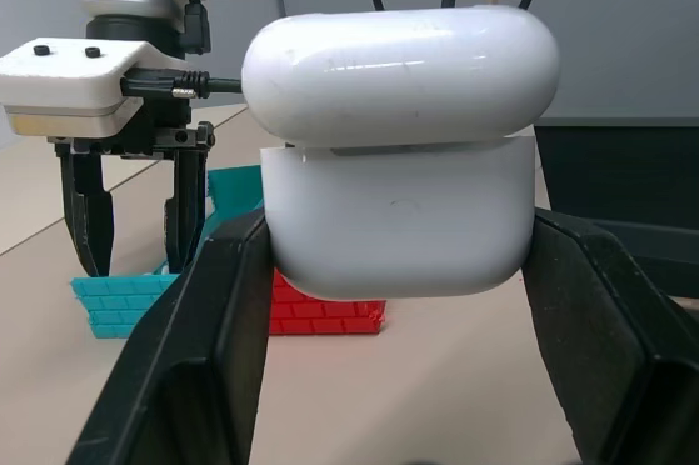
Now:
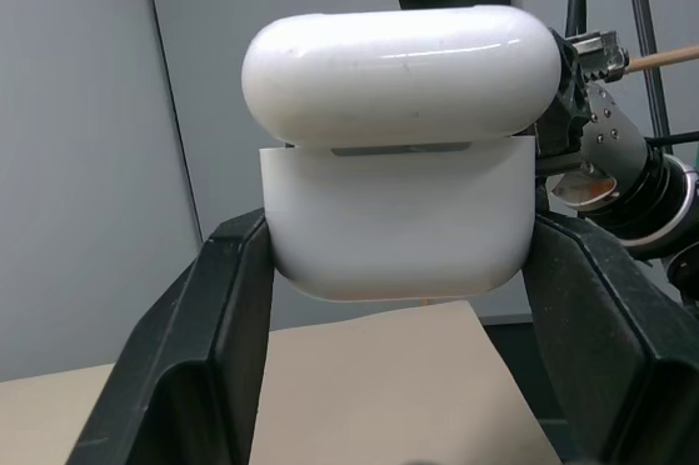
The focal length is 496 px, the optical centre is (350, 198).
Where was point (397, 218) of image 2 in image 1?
moved
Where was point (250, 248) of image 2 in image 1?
on the gripper
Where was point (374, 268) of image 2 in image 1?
moved
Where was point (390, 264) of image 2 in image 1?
moved
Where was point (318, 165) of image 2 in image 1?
moved
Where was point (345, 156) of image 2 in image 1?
moved
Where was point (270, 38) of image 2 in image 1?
on the gripper
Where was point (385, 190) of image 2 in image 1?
moved
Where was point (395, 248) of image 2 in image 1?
moved
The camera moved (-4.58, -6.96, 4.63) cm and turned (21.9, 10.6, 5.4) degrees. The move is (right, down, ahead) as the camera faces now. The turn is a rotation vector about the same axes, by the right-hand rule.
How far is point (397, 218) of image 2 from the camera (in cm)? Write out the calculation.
Match in image 1: it moved, so can't triangulate
Depth by eye ≈ 8.6 cm
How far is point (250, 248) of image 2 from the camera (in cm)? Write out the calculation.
Match in image 1: it moves with the camera, so can't triangulate
Depth by eye ≈ 8.2 cm
